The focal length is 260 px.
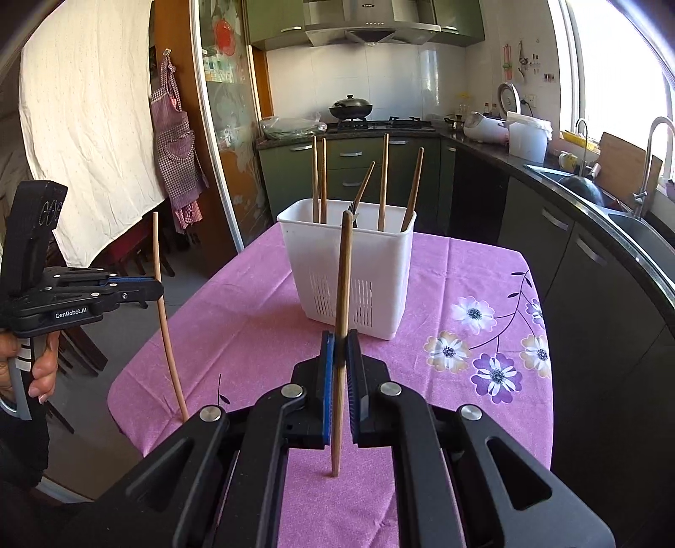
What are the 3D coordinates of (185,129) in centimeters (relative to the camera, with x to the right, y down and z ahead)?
(-75.5, -75.2, 99.7)

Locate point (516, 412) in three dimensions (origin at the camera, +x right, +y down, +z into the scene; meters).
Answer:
(0.204, 0.151, 0.210)

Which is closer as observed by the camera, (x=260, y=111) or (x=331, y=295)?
(x=331, y=295)

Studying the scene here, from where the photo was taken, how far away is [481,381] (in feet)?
0.832

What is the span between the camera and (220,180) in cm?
118.8

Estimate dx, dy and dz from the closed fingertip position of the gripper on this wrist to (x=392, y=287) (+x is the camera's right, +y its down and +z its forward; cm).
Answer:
(5.8, -2.7, 13.4)

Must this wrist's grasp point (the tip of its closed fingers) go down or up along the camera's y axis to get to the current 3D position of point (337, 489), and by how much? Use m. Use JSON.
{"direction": "down", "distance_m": 0.162}

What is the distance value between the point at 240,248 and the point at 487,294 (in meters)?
1.353

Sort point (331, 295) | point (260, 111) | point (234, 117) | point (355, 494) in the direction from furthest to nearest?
point (260, 111)
point (234, 117)
point (331, 295)
point (355, 494)

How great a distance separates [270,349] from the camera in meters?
0.331

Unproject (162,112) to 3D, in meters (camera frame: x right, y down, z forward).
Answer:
(-0.883, -0.850, 0.905)

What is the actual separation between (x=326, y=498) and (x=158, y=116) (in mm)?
1560

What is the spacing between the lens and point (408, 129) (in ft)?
5.022

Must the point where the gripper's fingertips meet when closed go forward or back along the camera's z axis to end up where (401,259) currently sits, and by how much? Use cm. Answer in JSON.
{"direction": "forward", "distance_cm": 11.3}

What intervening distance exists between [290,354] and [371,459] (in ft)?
0.549

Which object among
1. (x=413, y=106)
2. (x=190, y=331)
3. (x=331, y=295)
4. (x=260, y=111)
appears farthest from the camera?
(x=413, y=106)

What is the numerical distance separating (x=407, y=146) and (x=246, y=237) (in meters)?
1.225

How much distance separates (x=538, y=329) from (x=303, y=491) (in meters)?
0.369

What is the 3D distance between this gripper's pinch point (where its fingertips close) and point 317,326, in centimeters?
23.2

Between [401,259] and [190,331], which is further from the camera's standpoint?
[190,331]

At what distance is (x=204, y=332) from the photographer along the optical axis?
14.32 inches

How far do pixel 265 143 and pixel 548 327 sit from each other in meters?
1.890

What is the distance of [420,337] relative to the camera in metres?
0.322

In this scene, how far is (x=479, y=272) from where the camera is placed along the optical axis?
1.345ft

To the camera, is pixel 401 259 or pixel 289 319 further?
pixel 289 319

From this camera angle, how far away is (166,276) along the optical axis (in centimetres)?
183.4

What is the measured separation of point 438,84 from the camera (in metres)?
1.635
